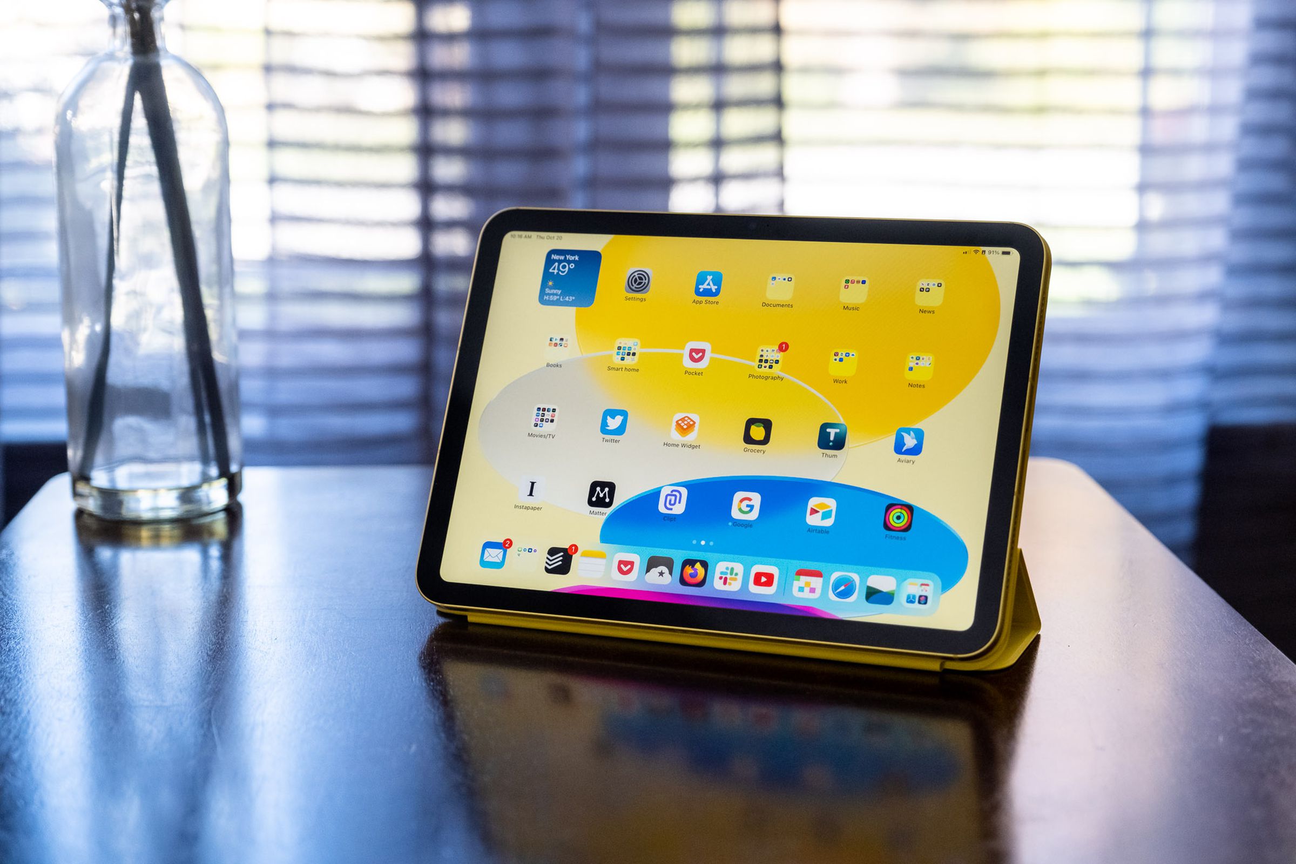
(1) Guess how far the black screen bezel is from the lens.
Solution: 68.1 centimeters
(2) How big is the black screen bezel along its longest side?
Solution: 24.7 centimeters
